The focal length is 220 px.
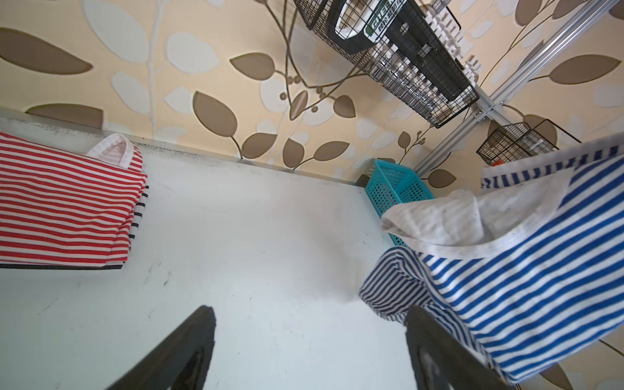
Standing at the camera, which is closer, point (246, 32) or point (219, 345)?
point (219, 345)

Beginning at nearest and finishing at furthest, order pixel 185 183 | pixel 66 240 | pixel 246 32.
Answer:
pixel 66 240, pixel 246 32, pixel 185 183

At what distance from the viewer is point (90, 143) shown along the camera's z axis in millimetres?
382

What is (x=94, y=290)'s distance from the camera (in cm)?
27.5

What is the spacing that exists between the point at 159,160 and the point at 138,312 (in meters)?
0.27

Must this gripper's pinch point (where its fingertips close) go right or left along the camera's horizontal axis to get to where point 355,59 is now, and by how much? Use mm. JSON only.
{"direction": "right", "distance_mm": 65}

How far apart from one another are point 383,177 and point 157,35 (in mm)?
615

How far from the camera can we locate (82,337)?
247 millimetres

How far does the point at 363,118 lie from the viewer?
2.010 ft

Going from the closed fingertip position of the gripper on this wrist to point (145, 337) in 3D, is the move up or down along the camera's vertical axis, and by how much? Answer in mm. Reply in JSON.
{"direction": "down", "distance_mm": 117}

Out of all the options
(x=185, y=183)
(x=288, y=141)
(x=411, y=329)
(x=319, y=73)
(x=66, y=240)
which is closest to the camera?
(x=411, y=329)

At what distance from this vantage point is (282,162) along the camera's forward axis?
639mm

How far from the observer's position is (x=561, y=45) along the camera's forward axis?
0.58 meters

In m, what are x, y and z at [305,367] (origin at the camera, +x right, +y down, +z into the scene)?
(-0.009, 0.255, 0.343)

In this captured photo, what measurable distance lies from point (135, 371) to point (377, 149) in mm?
744

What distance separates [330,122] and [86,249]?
1.708ft

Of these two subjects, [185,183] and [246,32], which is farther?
[185,183]

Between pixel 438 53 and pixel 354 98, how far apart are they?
0.784 ft

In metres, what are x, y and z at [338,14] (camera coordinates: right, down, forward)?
(0.033, -0.208, 0.269)

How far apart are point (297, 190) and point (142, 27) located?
1.369 feet

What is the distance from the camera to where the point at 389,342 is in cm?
45.3

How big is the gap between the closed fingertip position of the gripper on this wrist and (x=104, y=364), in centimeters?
30.4

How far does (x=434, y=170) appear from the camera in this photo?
85.4cm

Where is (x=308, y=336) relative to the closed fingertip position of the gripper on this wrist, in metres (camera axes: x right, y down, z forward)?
(-0.004, 0.177, 0.280)

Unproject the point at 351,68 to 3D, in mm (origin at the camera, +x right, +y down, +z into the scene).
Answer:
(90, -267, 493)

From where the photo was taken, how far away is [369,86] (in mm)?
542

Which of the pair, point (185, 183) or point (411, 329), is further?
point (185, 183)
